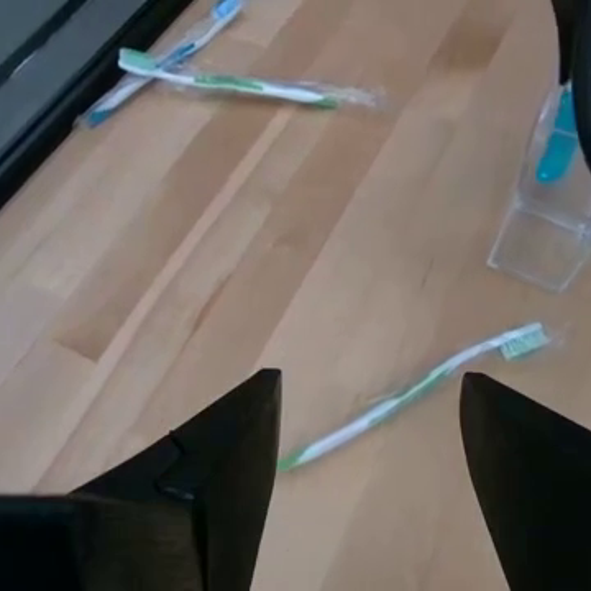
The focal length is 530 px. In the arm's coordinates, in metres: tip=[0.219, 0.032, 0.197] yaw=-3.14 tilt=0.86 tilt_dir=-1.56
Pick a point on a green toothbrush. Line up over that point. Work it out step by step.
Green toothbrush: at (411, 396)
Going straight down, the gripper lands at: (344, 522)
Gap right in the picture ≈ 0.042 m
Gap up in the picture ≈ 0.071 m
Picture right, in the arm's axes = (cos(yaw), sin(yaw)) = (cos(-3.14), sin(-3.14)) = (-1.000, -0.002)
Picture up, in the arm's axes = (-sin(yaw), cos(yaw)) = (0.002, -1.000)
Move = gap right × picture right + gap up × picture up = 0.042 × (-1.000, -0.002) + 0.071 × (0.002, -1.000) = (-0.042, -0.071) m
Goal = tip + move = (0.219, 0.032) + (-0.042, -0.071) = (0.177, -0.039) m
Length of the move = √((-0.042)² + (-0.071)²) = 0.082 m
Lined up before moving (within 0.02 m)? 0.082 ≥ 0.02, so no
